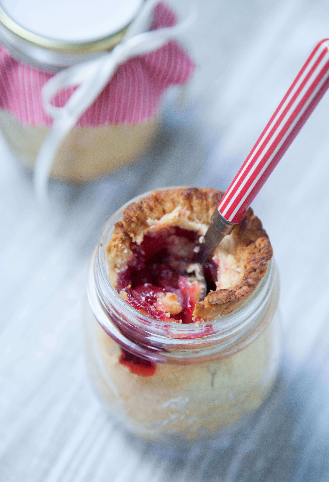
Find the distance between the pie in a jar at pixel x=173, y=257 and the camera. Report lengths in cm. 29.3 centimeters
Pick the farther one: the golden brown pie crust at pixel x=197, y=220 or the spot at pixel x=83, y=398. the spot at pixel x=83, y=398
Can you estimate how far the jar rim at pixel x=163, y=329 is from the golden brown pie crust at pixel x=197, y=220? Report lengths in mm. 51 millimeters
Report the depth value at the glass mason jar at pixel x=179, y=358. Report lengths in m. 0.265 meters
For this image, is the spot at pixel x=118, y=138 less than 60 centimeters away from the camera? yes
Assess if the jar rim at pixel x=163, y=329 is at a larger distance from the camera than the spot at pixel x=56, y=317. no
